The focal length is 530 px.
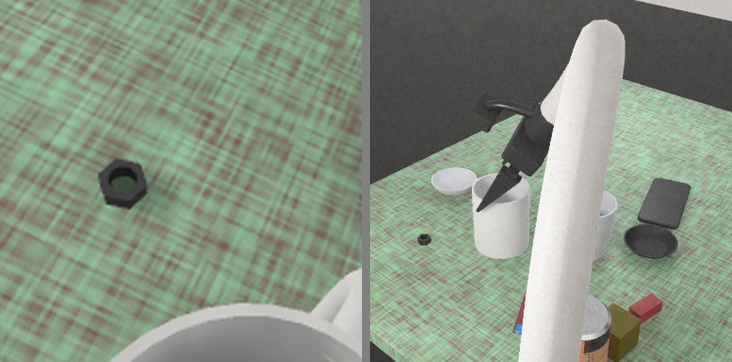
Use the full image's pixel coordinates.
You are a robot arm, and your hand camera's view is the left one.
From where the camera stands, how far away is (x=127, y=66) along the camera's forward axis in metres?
0.287

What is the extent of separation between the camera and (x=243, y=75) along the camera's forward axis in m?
0.289

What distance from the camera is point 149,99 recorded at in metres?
0.279

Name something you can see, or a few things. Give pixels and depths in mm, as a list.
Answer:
- nut (116, 173): 255 mm

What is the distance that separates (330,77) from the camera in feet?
0.961

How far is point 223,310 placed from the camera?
0.128 m
